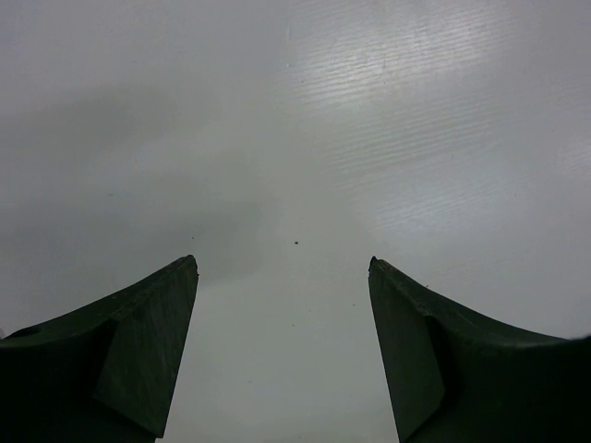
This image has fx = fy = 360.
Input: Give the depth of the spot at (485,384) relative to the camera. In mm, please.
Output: 61 millimeters.
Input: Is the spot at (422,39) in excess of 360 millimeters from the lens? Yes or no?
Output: No.
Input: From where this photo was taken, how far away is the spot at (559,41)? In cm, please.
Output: 26.9 centimeters.
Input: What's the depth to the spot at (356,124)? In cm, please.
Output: 27.1 centimeters.
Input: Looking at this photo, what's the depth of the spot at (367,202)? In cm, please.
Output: 29.3 centimeters.
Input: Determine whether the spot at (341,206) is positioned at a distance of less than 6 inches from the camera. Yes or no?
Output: No.
